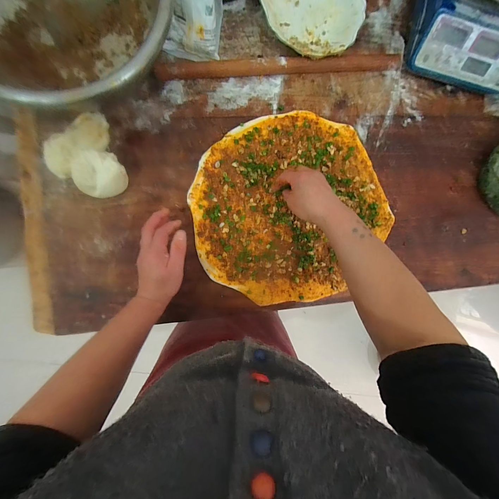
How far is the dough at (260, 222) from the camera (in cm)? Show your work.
Edge pixels: (189, 208), (390, 208)
Real span ≈ 40.0 cm
Span in pixels = 390 − 189 = 201 px
Focal length ≈ 240 px
Distance from the camera = focal length × real span / span in pixels = 240 × 40.0 / 201 = 47.8 cm
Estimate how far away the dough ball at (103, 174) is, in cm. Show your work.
Edge pixels: (70, 176), (128, 176)
Real span ≈ 9.8 cm
Span in pixels = 128 − 70 = 58 px
Distance from the camera = focal length × real span / span in pixels = 240 × 9.8 / 58 = 40.6 cm
